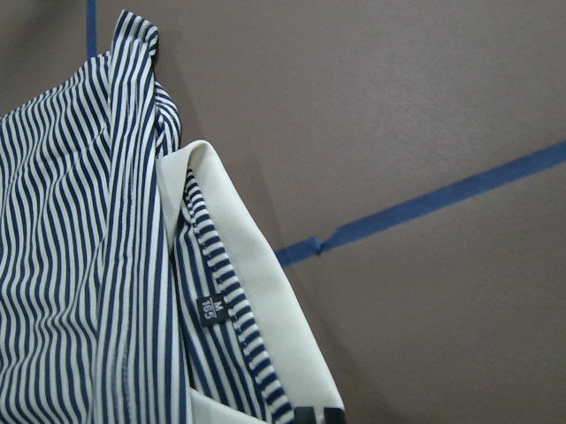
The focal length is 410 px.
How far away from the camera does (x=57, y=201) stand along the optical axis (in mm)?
272

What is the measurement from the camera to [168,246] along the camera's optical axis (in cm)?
21.8

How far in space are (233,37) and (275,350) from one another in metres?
0.221

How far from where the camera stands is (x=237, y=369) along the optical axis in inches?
7.30

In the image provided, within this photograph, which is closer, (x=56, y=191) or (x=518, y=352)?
(x=518, y=352)

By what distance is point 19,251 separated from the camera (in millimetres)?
272

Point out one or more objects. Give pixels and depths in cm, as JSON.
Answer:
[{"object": "collar", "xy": [257, 291], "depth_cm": 19.3}]

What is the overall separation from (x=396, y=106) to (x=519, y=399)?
0.151m

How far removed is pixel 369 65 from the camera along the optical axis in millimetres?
244

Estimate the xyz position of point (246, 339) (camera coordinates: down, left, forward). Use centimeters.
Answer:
(5.8, 1.7, 18.5)

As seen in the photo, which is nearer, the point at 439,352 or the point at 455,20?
the point at 439,352

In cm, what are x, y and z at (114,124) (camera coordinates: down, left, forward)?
(-5.6, 11.1, 26.8)

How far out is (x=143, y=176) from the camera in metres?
0.237

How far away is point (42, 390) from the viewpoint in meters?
0.222

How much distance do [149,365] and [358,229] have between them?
0.391 feet

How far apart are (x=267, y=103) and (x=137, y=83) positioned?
0.311ft

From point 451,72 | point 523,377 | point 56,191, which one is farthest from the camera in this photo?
point 56,191

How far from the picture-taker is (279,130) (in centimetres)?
24.6
